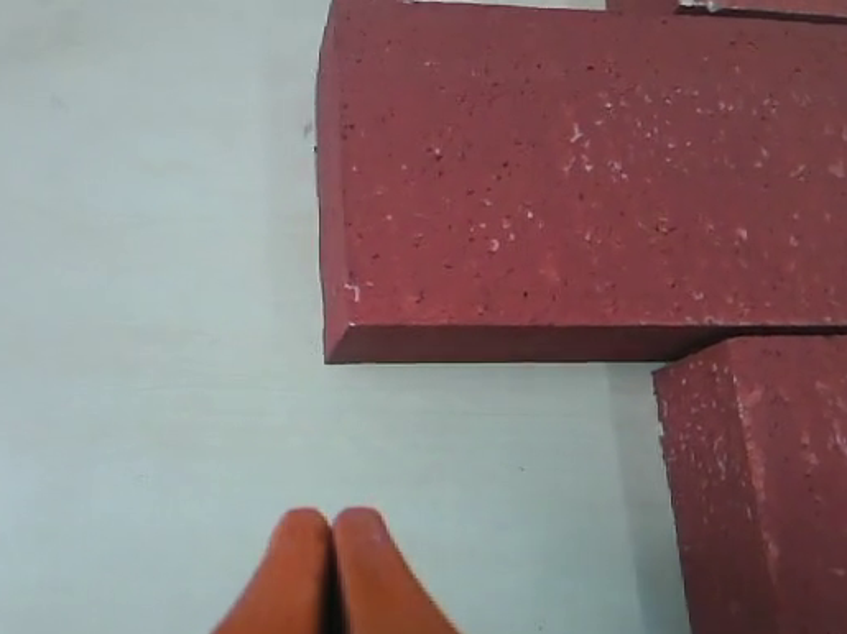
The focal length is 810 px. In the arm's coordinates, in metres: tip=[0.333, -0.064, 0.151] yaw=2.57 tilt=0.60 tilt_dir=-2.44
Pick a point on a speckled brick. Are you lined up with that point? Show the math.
Speckled brick: at (757, 406)
Where the gripper would land, going straight down: (233, 547)
Error right in the picture ≈ 0.162 m
Error up in the picture ≈ 0.046 m
Picture right, in the arm's axes = (cos(yaw), sin(yaw)) = (cos(2.57), sin(2.57)) = (-0.841, 0.541)
Picture up, in the arm's axes = (-sin(yaw), cos(yaw)) = (-0.541, -0.841)
Move = error right * picture right + error up * picture up = 0.162 * (-0.841, 0.541) + 0.046 * (-0.541, -0.841) = (-0.161, 0.049) m
Target = tip + move = (0.333, -0.064) + (-0.161, 0.049) = (0.172, -0.015) m
Length of the move = sqrt((-0.161)^2 + 0.049^2) = 0.168 m
Lined up (within 0.02 m)? 0.168 >= 0.02, so no
